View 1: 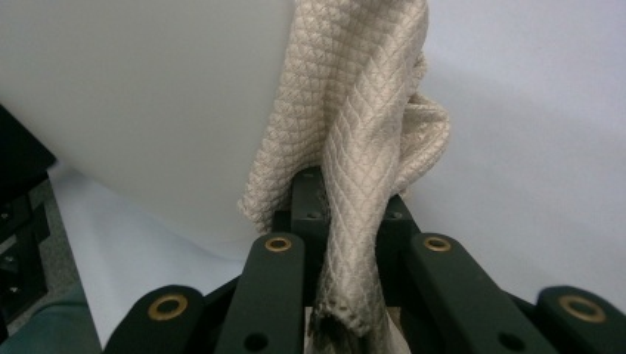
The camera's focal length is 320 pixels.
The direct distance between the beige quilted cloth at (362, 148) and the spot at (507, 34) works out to 5.3 inches.
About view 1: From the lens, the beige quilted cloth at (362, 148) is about 3.2 inches away.
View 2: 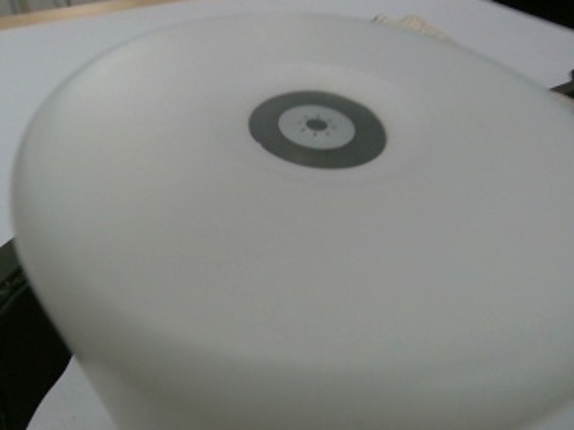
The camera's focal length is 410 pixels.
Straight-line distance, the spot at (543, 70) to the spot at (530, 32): 3.1 inches.
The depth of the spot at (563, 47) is 15.5 inches.
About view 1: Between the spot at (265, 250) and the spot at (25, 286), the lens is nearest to the spot at (265, 250).
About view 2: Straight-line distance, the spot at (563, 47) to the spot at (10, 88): 18.5 inches.
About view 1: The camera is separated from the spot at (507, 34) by 6.4 inches.
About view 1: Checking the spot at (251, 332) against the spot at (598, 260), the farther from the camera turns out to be the spot at (598, 260).
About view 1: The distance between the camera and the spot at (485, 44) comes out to 6.4 inches.
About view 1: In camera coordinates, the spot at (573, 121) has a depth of 5.0 inches.
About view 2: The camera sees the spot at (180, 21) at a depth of 15.0 inches.
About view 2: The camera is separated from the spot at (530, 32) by 16.2 inches.
